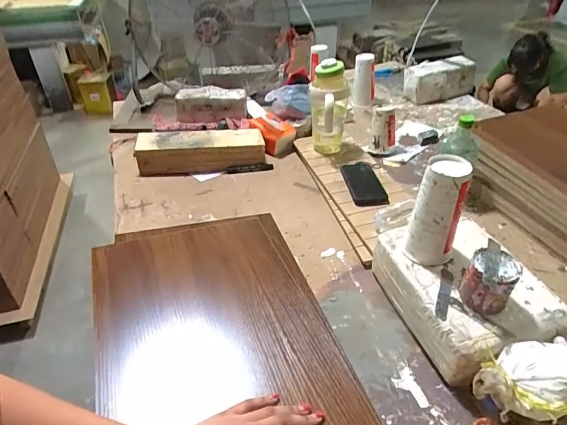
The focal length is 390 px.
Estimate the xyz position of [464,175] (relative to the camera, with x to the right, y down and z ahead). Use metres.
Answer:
(0.263, -0.053, 0.574)

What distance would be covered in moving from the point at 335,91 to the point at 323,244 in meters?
0.416

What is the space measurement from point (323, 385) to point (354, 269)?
0.306 m

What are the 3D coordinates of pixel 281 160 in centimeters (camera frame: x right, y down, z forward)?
(-0.6, -15.7, 119.5)

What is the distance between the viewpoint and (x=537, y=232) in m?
0.836

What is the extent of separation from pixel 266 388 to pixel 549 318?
0.425 m

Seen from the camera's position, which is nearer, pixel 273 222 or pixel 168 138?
pixel 273 222

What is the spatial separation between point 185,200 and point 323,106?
1.479ft

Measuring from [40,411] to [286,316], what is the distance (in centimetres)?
34.6

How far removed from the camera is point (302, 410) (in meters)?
0.492

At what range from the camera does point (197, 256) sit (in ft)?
2.450

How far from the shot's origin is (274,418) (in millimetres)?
463

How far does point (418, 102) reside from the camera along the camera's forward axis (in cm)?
144.3

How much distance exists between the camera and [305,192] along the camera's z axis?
1.047 metres

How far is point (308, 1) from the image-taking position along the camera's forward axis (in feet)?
8.294

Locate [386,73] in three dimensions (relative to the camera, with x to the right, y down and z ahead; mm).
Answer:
(436, -591, 1679)

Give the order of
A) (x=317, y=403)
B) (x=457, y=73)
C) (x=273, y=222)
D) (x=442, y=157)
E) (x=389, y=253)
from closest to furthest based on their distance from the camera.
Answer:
(x=317, y=403) < (x=442, y=157) < (x=389, y=253) < (x=273, y=222) < (x=457, y=73)

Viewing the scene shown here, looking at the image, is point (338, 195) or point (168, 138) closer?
point (338, 195)

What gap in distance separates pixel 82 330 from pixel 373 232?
148.1 centimetres

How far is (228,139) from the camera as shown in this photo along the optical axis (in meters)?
1.152

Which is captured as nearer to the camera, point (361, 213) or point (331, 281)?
point (331, 281)

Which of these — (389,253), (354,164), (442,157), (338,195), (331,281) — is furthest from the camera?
(354,164)

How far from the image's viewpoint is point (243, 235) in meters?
0.811
